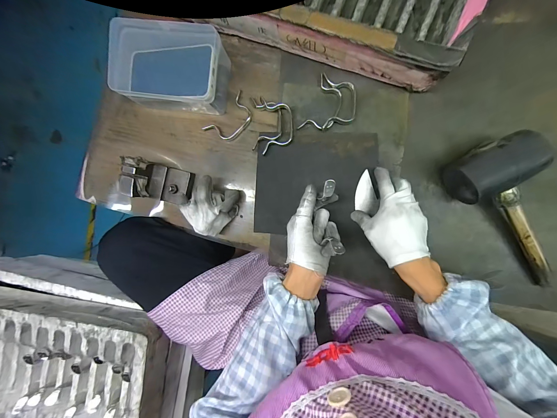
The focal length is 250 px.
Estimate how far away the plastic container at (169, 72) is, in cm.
42.1
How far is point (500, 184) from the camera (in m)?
0.324
